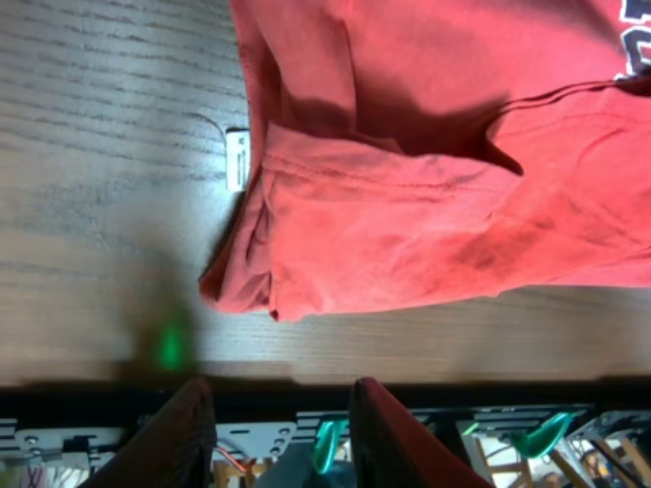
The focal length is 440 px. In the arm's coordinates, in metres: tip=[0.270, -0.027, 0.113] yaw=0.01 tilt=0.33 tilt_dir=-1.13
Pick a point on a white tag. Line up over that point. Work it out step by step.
White tag: at (239, 134)
Going straight down, the gripper lands at: (239, 121)
Offset right in the picture ≈ -0.001 m
Offset up in the picture ≈ -0.007 m
Picture right, in the arm's axes = (cos(yaw), sin(yaw)) = (cos(0.01), sin(0.01)) = (1.000, 0.010)
Picture up, in the arm's axes = (-sin(yaw), cos(yaw)) = (-0.010, 1.000)
Move = offset right × picture right + offset up × picture up = -0.001 × (1.000, 0.010) + (-0.007) × (-0.010, 1.000) = (-0.001, -0.007) m
Target = tip + move = (0.270, -0.027) + (-0.001, -0.007) = (0.269, -0.034) m
Distance to move = √((-0.001)² + (-0.007)²) = 0.007 m
Lined up before moving (within 0.02 m)? 0.007 < 0.02, so yes
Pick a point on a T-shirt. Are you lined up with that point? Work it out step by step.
T-shirt: at (483, 143)
Going straight down, the gripper lands at: (239, 121)
Offset right in the picture ≈ 0.104 m
Offset up in the picture ≈ -0.008 m
Picture right, in the arm's axes = (cos(yaw), sin(yaw)) = (cos(0.01), sin(0.01)) = (1.000, 0.010)
Picture up, in the arm's axes = (-sin(yaw), cos(yaw)) = (-0.010, 1.000)
Move = offset right × picture right + offset up × picture up = 0.104 × (1.000, 0.010) + (-0.008) × (-0.010, 1.000) = (0.104, -0.007) m
Target = tip + move = (0.270, -0.027) + (0.104, -0.007) = (0.374, -0.034) m
Distance to move = √(0.104² + (-0.007)²) = 0.104 m
Lined up (within 0.02 m)? 0.104 ≥ 0.02, so no
